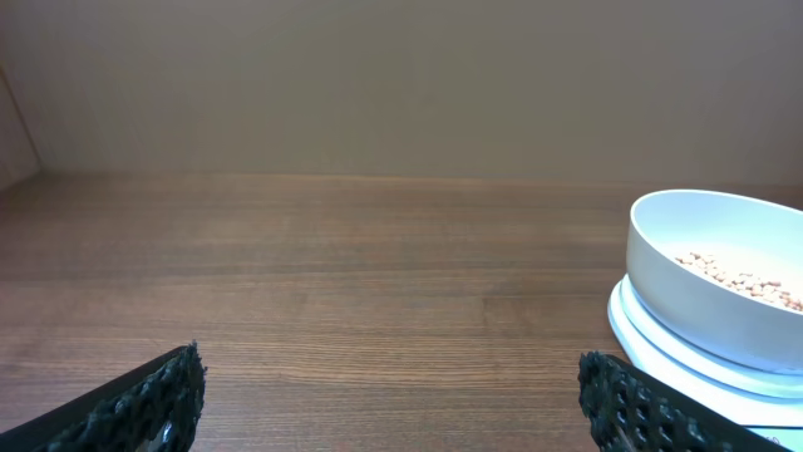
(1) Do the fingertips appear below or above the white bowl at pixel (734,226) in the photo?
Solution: Below.
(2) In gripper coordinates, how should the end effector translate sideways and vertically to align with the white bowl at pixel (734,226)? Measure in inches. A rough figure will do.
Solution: Right by 11 inches and down by 3 inches.
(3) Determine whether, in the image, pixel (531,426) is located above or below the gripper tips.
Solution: Below.
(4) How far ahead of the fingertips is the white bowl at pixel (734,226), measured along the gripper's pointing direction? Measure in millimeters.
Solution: Approximately 243 millimeters.
